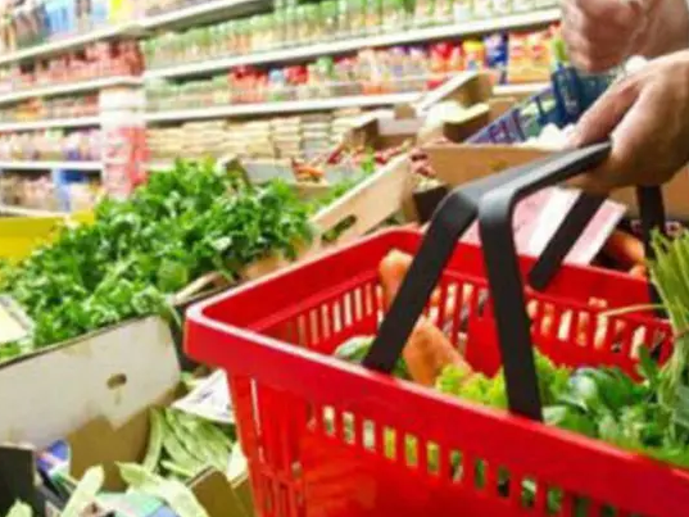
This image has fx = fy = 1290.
Which is further into the scene, the cardboard box at pixel x=507, y=158 or the carrot at pixel x=424, y=332? Return JSON.
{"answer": "cardboard box"}
How far is the surface at x=26, y=407 away from the basket handle at pixel x=497, y=261? Report lengths in meters. Return JSON.
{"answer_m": 0.99}
The surface at x=67, y=317 to the cardboard box at pixel x=507, y=158, how far? Report lengths in meters. Return JSON.
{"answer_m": 0.72}
